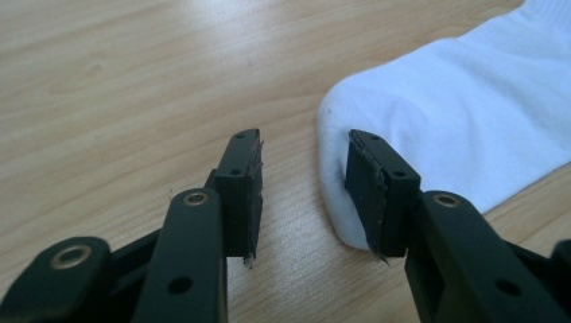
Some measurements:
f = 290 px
Camera distance of the spot at pixel (528, 287), in centimeters? A rough figure will do. 5
Please tell me the depth of the spot at pixel (263, 164) as seen from the camera. Give it in centimeters. A rough figure will do. 13
Work out which of the spot at pixel (224, 140) and the spot at pixel (35, 307) is closer to the camera. spot at pixel (35, 307)
Find the depth of the spot at pixel (66, 31). Give it in centimeters. A rough figure will do. 17
Looking at this photo, what's the depth of the spot at pixel (22, 147), in centimeters? A rough figure will do. 13
Find the distance between the spot at pixel (72, 112) and the camera. Give it in centimeters. A rough figure will do. 14
